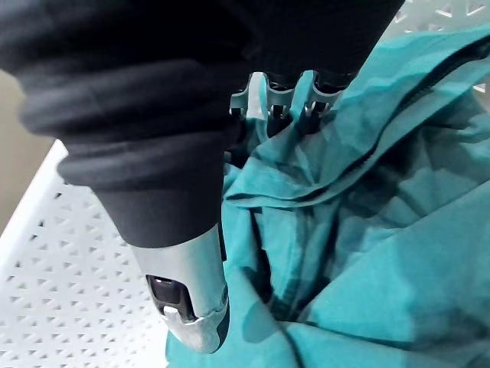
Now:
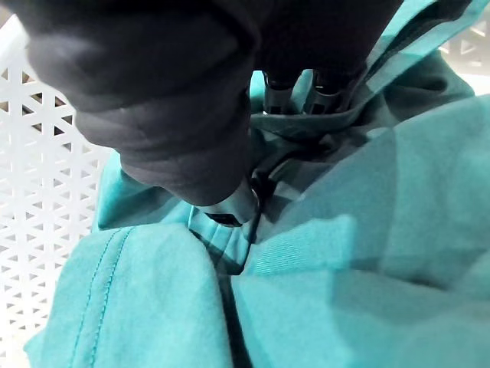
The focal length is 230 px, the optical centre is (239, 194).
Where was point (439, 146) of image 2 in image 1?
[469, 207]
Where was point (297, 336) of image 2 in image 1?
out of view
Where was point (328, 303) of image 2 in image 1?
out of view
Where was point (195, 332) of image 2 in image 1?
out of view
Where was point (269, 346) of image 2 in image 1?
out of view
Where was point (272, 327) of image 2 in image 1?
out of view
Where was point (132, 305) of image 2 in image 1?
out of view
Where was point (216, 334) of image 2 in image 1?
out of view
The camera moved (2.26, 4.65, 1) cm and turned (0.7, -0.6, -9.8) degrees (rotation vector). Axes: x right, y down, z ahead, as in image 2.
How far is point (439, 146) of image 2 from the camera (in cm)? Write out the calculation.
Same point in image 1: (469, 207)
Lens distortion: small
Corrected for the turn = (469, 207) rotated by (-0.7, 0.6, 9.8) degrees = (468, 250)
Parallax in y = 250 - 146 = 104 px
Pixels from centre = 250 - 194 = 56 px
Depth = (focal length · move down - pixels from centre · move ahead) / parallax = (230 · 4.65 - 56 · 1) / 104 = (1069.5 - 56) / 104 = 1013.5 / 104 = 9.7 cm
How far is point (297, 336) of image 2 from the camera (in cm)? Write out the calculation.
Same point in image 1: out of view, so can't triangulate
Estimated depth ≈ 6.8 cm
